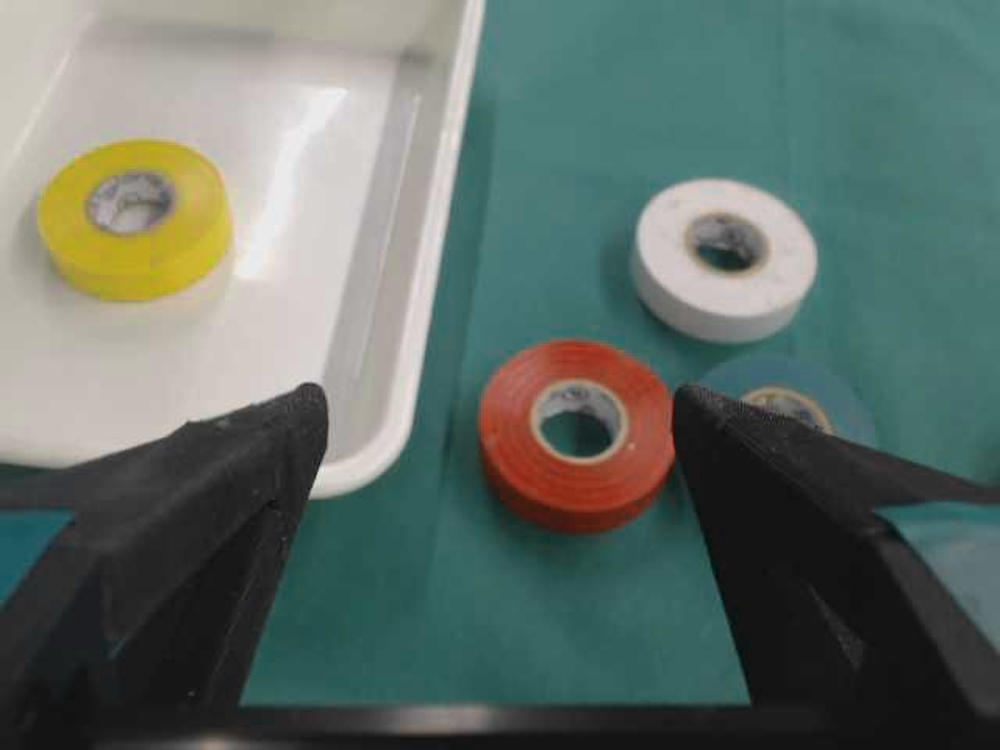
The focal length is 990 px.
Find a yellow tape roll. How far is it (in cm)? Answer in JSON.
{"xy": [133, 217], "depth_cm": 42.4}
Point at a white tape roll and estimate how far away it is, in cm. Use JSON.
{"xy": [724, 264], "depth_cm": 43.6}
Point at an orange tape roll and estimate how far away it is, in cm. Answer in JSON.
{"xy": [567, 492], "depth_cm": 34.7}
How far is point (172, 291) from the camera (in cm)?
40.5
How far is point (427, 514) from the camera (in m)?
0.361
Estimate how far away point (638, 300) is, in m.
0.423
